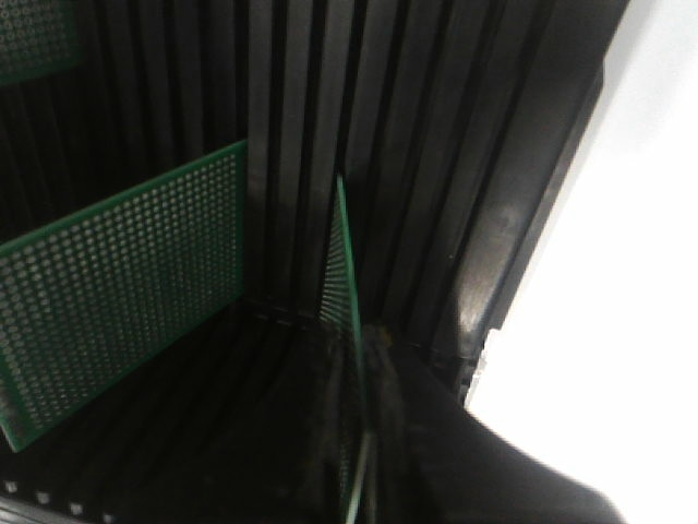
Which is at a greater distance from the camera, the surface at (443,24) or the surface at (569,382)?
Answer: surface at (569,382)
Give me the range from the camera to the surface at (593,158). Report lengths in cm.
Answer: 15.7
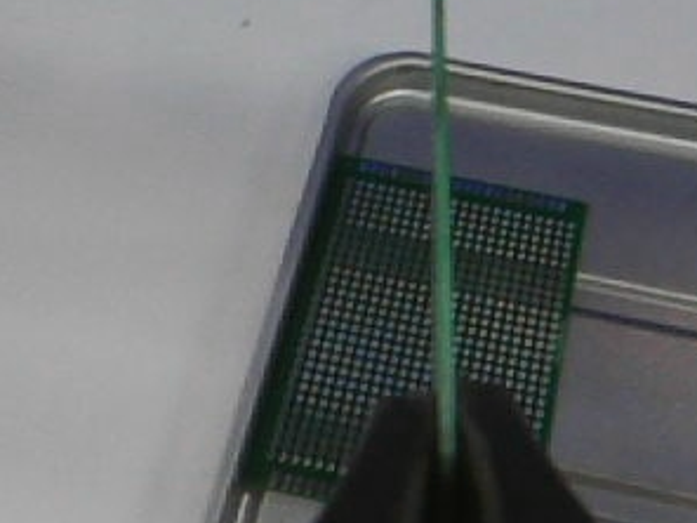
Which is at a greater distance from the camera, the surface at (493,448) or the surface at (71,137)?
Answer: surface at (71,137)
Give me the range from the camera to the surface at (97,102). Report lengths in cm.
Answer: 29.2
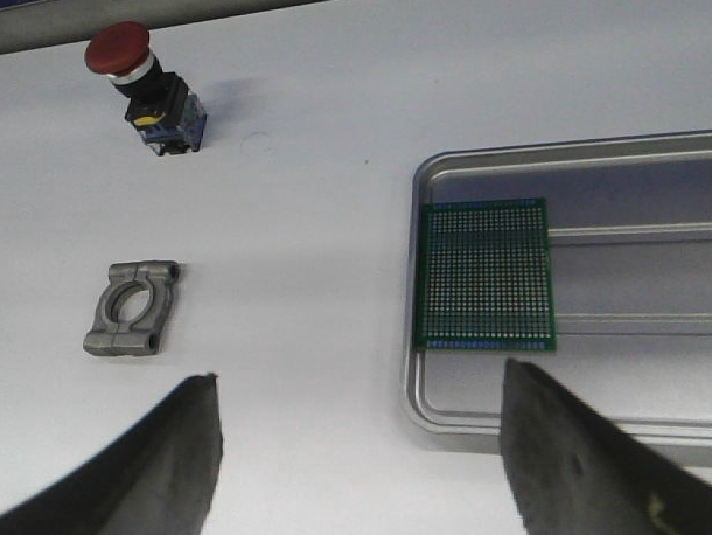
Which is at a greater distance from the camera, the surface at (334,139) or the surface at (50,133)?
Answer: surface at (50,133)
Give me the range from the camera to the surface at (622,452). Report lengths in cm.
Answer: 8.1
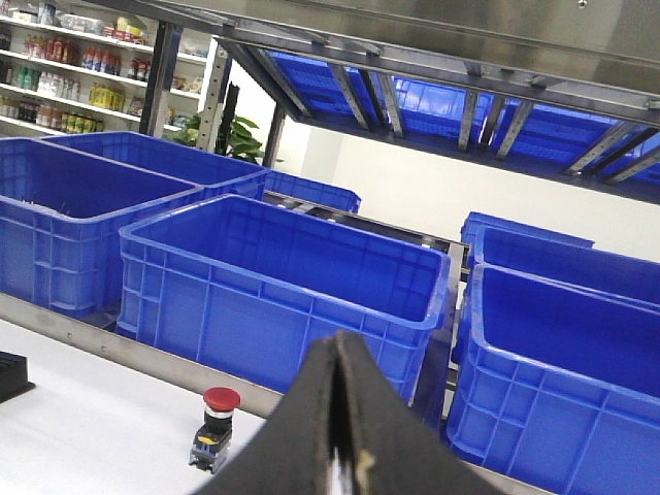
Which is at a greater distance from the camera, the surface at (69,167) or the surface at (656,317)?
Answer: surface at (69,167)
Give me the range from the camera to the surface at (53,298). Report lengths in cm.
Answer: 72.1
